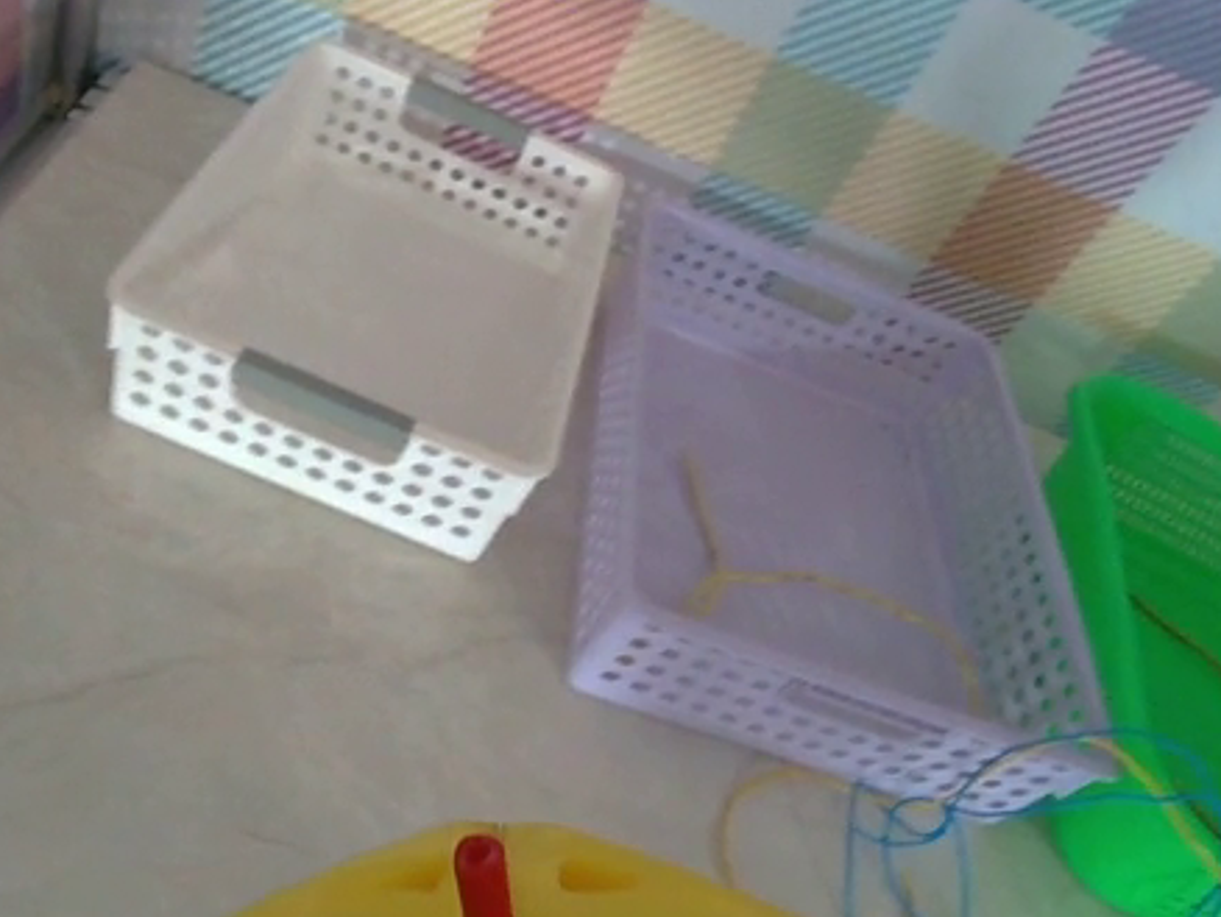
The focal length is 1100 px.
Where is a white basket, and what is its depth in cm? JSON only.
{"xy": [352, 313], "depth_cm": 62.8}
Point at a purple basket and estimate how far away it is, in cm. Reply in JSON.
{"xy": [840, 422], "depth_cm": 73.6}
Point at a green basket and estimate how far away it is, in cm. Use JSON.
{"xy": [1183, 519], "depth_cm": 74.8}
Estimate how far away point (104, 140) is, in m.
0.660
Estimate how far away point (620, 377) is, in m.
0.583
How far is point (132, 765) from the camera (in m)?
0.418
